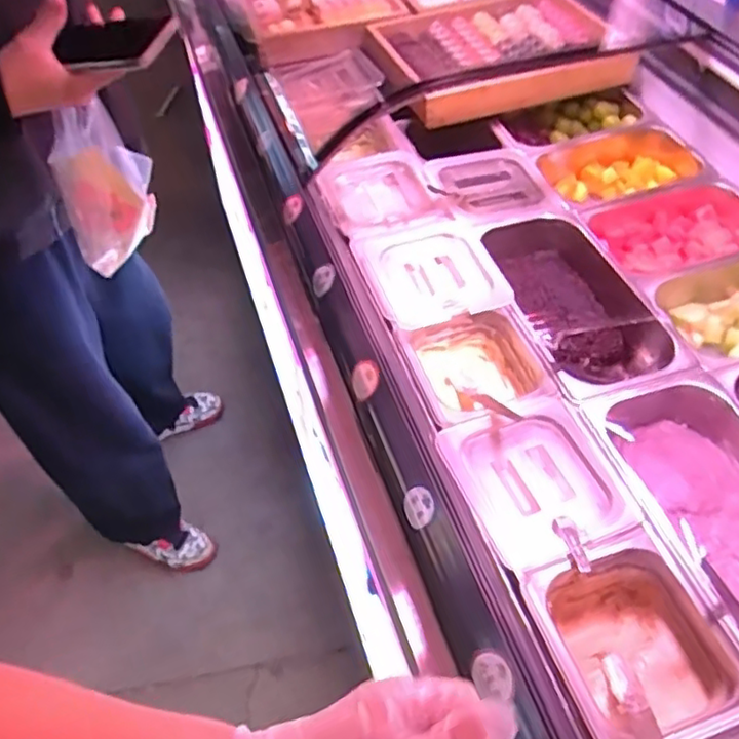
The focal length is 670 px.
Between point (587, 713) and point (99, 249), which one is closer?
point (587, 713)

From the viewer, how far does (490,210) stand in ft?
3.367

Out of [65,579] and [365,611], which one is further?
[65,579]

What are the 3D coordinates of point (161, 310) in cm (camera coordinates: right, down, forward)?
(-42.1, -12.0, 135.0)

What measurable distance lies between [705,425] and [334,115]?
32.41 inches

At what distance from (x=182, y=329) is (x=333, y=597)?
3.001 ft

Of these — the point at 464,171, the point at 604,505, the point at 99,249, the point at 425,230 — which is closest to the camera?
the point at 604,505

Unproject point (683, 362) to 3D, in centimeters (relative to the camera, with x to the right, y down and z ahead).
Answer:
(37.8, -0.8, 80.3)

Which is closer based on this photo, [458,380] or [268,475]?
[458,380]

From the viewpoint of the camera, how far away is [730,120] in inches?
44.51

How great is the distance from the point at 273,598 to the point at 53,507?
59.5 centimetres

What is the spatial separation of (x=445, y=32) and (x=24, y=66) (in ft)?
3.183

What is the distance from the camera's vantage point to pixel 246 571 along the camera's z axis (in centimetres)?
152.5

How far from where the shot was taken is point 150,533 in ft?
4.934

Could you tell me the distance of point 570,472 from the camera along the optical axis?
0.717 m

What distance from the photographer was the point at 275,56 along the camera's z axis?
1.328 m

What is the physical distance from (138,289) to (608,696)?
1023 mm

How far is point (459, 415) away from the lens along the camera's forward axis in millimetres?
772

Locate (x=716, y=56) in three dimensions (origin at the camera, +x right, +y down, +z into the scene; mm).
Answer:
(560, -504, 1073)

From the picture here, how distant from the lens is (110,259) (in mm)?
789

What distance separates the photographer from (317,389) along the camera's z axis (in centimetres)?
93.6

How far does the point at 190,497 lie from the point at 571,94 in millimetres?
1253

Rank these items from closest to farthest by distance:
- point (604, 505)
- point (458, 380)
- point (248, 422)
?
1. point (604, 505)
2. point (458, 380)
3. point (248, 422)
